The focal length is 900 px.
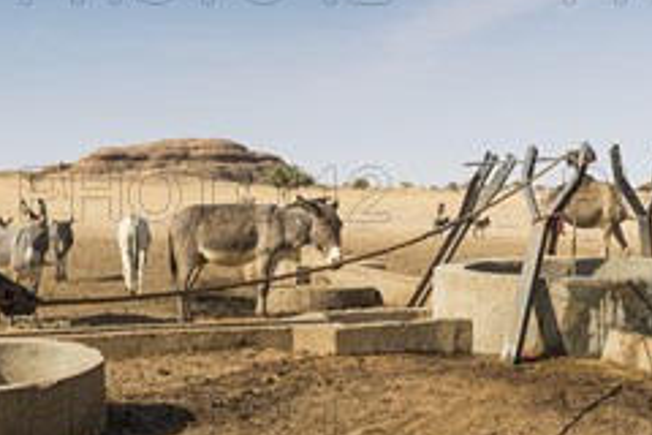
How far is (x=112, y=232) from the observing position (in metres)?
28.8

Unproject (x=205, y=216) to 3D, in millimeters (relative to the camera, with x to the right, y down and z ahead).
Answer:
(-1736, -1, 12854)

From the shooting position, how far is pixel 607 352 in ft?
26.3

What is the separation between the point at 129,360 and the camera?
807cm

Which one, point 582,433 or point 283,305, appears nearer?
point 582,433

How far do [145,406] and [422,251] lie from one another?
18.3 metres

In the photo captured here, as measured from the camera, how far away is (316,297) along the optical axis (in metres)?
12.3

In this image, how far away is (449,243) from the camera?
37.8ft

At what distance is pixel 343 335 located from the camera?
8302mm

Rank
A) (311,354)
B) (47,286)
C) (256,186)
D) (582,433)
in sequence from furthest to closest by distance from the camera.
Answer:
(256,186) > (47,286) > (311,354) > (582,433)

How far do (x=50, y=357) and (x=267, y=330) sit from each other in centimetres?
256

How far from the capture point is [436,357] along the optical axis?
829cm

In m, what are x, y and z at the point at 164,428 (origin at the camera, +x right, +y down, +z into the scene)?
(-1.13, 1.47, 6.16)

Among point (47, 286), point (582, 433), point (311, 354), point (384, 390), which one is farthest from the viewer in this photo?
point (47, 286)

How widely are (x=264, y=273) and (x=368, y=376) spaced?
17.1 ft

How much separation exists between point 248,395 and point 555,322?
293cm

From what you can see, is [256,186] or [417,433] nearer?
[417,433]

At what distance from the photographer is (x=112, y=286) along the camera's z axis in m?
15.5

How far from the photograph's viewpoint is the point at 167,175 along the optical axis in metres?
77.5

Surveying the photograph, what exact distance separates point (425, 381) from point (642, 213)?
4720 millimetres

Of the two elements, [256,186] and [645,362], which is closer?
[645,362]

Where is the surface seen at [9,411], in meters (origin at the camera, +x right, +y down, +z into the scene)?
(-1.89, 1.16, 5.25)

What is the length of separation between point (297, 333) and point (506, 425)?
2.97m
